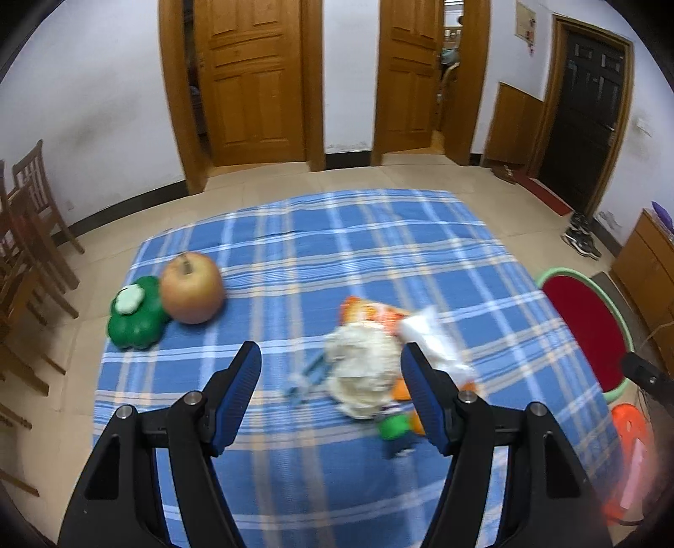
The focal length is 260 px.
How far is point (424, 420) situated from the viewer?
7.8 cm

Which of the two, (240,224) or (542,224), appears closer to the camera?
(240,224)

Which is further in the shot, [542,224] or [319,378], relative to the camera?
[542,224]

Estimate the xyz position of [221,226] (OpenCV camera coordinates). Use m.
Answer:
(-0.163, -0.076, 0.346)

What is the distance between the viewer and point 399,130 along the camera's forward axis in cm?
195.3

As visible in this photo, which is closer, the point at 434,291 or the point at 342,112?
the point at 434,291

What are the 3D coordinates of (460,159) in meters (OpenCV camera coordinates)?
(1.154, -1.085, 1.986)

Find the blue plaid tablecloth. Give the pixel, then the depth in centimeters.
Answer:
[295,261], 29.8 centimeters

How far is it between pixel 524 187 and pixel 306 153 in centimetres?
200.2

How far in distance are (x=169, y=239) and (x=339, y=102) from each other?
1.557 m

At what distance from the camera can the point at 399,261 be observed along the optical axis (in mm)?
300

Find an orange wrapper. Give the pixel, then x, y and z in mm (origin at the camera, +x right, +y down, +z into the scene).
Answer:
[371, 314], at (33, 31, 224)

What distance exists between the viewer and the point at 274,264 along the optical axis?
294 millimetres

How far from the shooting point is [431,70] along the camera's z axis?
162.5 centimetres

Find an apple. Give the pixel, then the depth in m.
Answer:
(193, 288), 0.206 m

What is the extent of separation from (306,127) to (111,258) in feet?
5.187

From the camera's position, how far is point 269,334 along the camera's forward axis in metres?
0.233

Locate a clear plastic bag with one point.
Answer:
(434, 342)

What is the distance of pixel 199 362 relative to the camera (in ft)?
0.686

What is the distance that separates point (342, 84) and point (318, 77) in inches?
6.36

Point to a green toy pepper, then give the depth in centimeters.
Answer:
(135, 312), 21.1 centimeters

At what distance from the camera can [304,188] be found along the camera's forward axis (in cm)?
157.0

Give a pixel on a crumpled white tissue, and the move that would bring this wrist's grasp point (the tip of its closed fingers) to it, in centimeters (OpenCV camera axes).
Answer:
(365, 371), offset (2.0, 2.5, 2.7)
